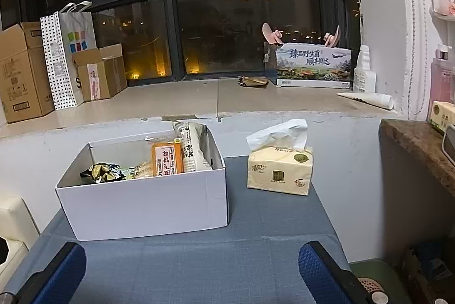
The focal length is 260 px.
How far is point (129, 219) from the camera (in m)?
0.43
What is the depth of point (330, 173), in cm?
66.0
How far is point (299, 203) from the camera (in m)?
0.48
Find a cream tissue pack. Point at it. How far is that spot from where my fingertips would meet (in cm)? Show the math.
Where the fingertips would meet: at (191, 241), depth ~ 12.9 cm
Cream tissue pack: at (281, 159), depth ~ 48.8 cm
Ahead = object depth - fingertip depth = 48.8 - 12.9 = 35.9 cm
Right of the fingertips ~ 18.1 cm
Down from the fingertips ~ -5.8 cm
Distance = sqrt(ahead**2 + right**2 + down**2) = sqrt(35.9**2 + 18.1**2 + (-5.8)**2) = 40.6 cm
